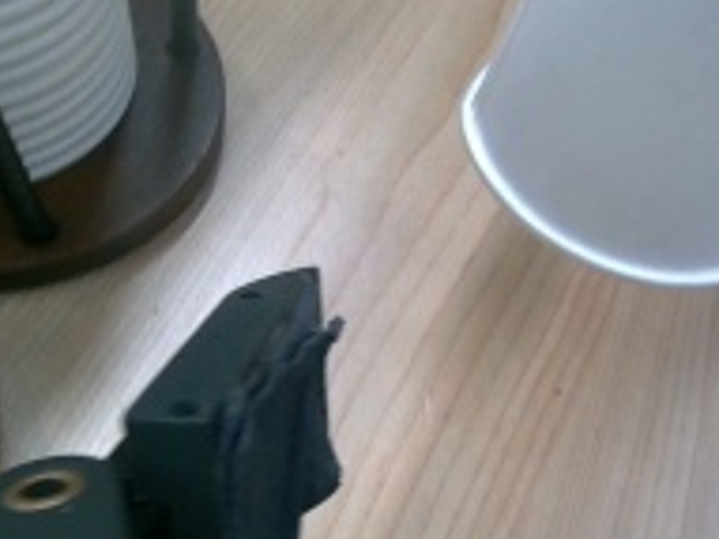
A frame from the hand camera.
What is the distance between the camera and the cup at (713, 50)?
About 12.5 cm.
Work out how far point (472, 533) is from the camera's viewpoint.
I'd estimate 18.2 cm.
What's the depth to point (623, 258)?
It's 15.6 cm away.
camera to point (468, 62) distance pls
Estimated at 25.5 cm.
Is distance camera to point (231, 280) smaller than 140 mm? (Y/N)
N
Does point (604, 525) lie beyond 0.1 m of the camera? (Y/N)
Y
